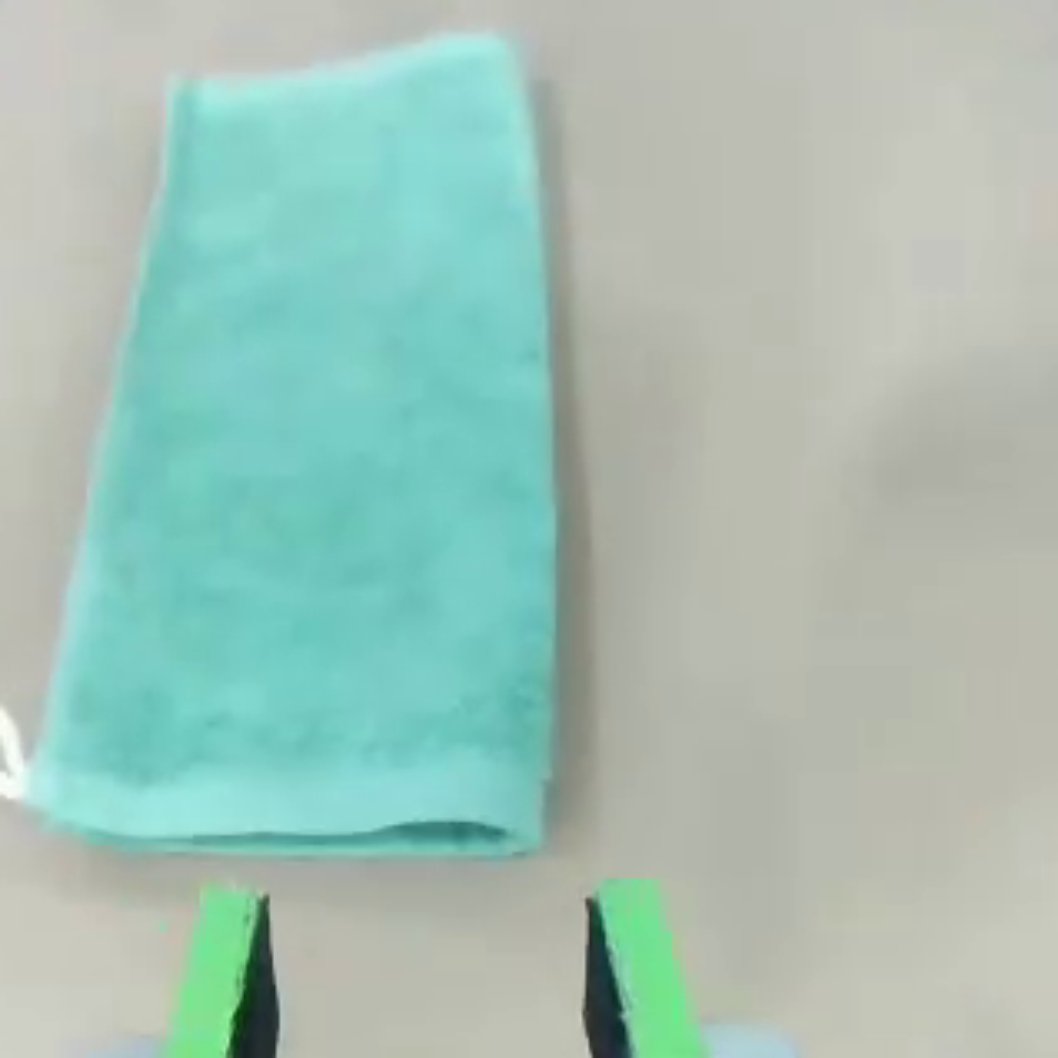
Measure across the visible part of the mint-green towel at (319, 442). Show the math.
Real size ≈ 17.0 cm
Edge pixels: (105, 436), (551, 450)
Size in pixels = √((551 − 105)² + (450 − 436)²) = 446 px
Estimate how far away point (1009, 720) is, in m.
0.36
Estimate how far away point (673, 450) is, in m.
0.42
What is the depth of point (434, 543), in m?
0.41
